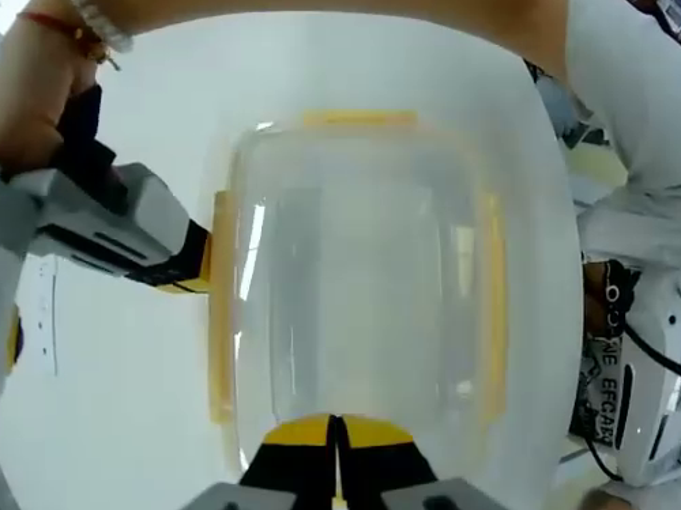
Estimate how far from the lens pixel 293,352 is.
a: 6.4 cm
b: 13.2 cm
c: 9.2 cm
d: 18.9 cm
d
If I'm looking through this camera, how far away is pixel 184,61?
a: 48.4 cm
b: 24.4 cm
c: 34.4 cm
b
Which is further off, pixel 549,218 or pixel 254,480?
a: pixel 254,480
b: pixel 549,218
b
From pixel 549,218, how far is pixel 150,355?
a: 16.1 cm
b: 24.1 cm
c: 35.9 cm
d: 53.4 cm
c
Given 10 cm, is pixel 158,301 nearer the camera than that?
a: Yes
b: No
b
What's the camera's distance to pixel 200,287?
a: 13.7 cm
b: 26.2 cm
a
